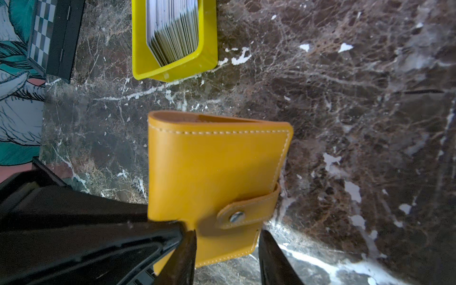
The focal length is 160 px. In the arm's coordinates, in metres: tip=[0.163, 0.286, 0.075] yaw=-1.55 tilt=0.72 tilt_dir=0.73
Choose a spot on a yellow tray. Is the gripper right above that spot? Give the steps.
Yellow tray: pixel (172, 71)
Where the gripper would land: (234, 230)
Gap right in the picture ≈ -0.074 m
Gap up in the picture ≈ 0.126 m
Picture right, in the arm's axes = (cos(yaw), sin(yaw)) = (cos(-1.55), sin(-1.55)) = (0.021, -1.000)
Picture up, in the arm's axes = (-sin(yaw), cos(yaw)) = (1.000, 0.021)
Move = gap right × picture right + gap up × picture up = -0.074 × (0.021, -1.000) + 0.126 × (1.000, 0.021) = (0.124, 0.077) m
Goal = tip + move = (0.163, 0.286) + (0.124, 0.077) = (0.287, 0.363) m
Distance to move = √(0.124² + 0.077²) = 0.146 m
Lined up (within 0.02 m)? 0.146 ≥ 0.02, so no
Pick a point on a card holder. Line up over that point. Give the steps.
Card holder: pixel (214, 172)
Where the gripper would land: (234, 230)
Gap right in the picture ≈ 0.001 m
Gap up in the picture ≈ 0.037 m
Picture right, in the arm's axes = (cos(yaw), sin(yaw)) = (cos(-1.55), sin(-1.55)) = (0.021, -1.000)
Picture up, in the arm's axes = (-sin(yaw), cos(yaw)) = (1.000, 0.021)
Move = gap right × picture right + gap up × picture up = 0.001 × (0.021, -1.000) + 0.037 × (1.000, 0.021) = (0.037, 0.000) m
Goal = tip + move = (0.163, 0.286) + (0.037, 0.000) = (0.200, 0.286) m
Distance to move = √(0.037² + 0.000²) = 0.037 m
Lined up to begin with (within 0.02 m)? 0.037 ≥ 0.02, so no
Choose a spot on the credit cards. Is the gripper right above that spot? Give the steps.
Credit cards: pixel (172, 30)
Where the gripper would land: (234, 230)
Gap right in the picture ≈ -0.062 m
Gap up in the picture ≈ 0.154 m
Picture right, in the arm's axes = (cos(yaw), sin(yaw)) = (cos(-1.55), sin(-1.55)) = (0.021, -1.000)
Picture up, in the arm's axes = (-sin(yaw), cos(yaw)) = (1.000, 0.021)
Move = gap right × picture right + gap up × picture up = -0.062 × (0.021, -1.000) + 0.154 × (1.000, 0.021) = (0.153, 0.065) m
Goal = tip + move = (0.163, 0.286) + (0.153, 0.065) = (0.316, 0.351) m
Distance to move = √(0.153² + 0.065²) = 0.166 m
Lined up (within 0.02 m)? 0.166 ≥ 0.02, so no
